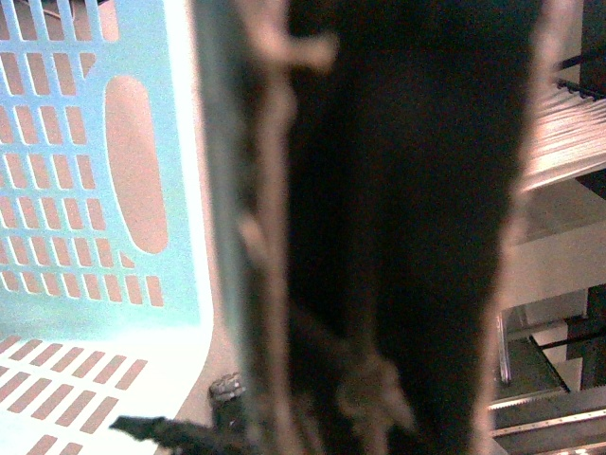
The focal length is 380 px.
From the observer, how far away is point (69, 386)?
0.235 metres

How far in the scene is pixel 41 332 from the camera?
269mm

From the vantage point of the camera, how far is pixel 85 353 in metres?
0.256

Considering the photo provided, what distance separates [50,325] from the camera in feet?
0.876
